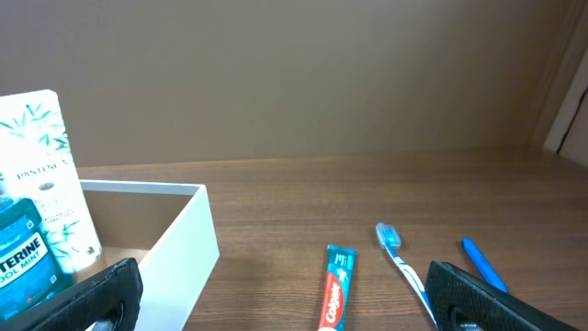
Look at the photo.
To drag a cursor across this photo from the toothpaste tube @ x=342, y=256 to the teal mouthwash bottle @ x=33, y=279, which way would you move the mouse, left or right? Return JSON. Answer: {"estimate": "left"}
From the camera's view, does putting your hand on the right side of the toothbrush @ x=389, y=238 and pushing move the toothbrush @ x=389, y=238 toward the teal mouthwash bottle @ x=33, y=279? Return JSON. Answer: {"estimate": "yes"}
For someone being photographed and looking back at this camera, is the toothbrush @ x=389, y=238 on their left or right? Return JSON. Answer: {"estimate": "left"}
